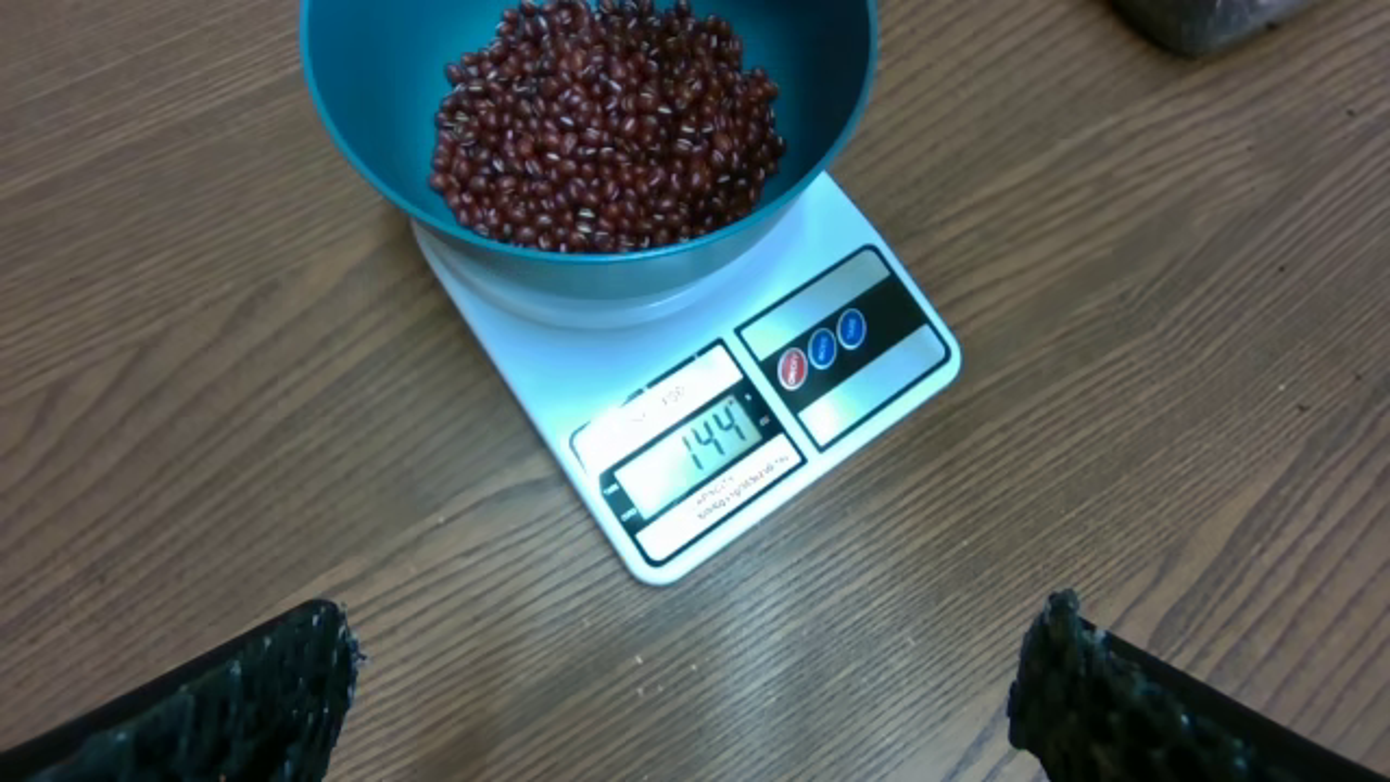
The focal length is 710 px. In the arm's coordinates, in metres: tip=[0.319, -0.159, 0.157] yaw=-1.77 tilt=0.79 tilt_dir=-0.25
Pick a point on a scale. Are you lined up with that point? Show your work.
Scale: pixel (717, 435)
Going straight down, the gripper lands at: (669, 639)
Offset right in the picture ≈ 0.015 m
Offset up in the picture ≈ 0.070 m
Picture right, in the arm's axes = (cos(yaw), sin(yaw)) = (cos(-1.77), sin(-1.77)) = (-0.198, -0.980)
Picture up, in the arm's axes = (-sin(yaw), cos(yaw)) = (0.980, -0.198)
Move = offset right · picture right + offset up · picture up = 0.015 · (-0.198, -0.980) + 0.070 · (0.980, -0.198) = (0.066, -0.029) m
Goal = tip + move = (0.319, -0.159) + (0.066, -0.029) = (0.385, -0.188) m
Length of the move = √(0.066² + (-0.029)²) = 0.072 m
Lined up (within 0.02 m)? 0.072 ≥ 0.02, so no
